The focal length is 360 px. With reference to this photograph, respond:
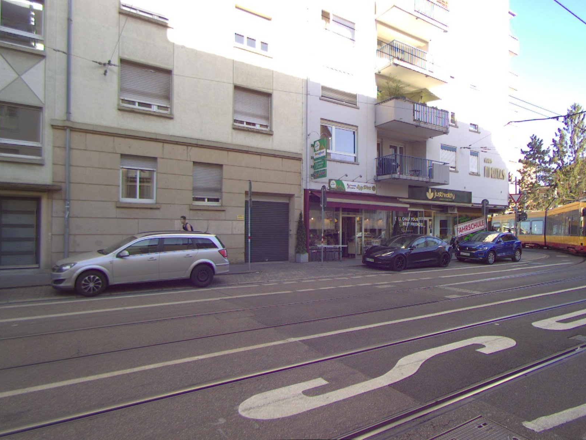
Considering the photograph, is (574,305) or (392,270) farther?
(392,270)

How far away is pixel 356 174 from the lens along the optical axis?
1834 centimetres

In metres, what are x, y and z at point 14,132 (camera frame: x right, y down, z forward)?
(-10.58, -3.19, 14.51)

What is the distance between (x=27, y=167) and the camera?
1180cm

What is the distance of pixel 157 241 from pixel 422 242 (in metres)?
10.9

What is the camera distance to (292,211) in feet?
54.1

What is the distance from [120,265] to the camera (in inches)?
372

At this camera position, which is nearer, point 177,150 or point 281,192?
point 177,150

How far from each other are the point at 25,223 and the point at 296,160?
1014cm

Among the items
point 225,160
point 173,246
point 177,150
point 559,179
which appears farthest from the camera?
point 559,179

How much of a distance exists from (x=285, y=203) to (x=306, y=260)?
271 cm

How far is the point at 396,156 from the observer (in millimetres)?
21621

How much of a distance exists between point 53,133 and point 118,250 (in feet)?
17.8

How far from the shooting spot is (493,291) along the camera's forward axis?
26.8ft

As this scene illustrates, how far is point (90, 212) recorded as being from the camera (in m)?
12.6

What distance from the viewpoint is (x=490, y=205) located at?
2448cm

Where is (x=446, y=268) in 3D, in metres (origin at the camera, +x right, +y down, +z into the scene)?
(6.02, 1.84, 13.74)

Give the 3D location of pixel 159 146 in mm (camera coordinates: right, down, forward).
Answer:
(-4897, -2575, 13650)

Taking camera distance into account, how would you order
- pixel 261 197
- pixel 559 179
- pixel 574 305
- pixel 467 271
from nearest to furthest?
1. pixel 574 305
2. pixel 467 271
3. pixel 261 197
4. pixel 559 179

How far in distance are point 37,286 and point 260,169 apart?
870 centimetres

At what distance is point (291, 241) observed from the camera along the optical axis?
16.5 m

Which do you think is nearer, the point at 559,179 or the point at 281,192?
the point at 281,192

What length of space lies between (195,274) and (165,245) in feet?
3.63
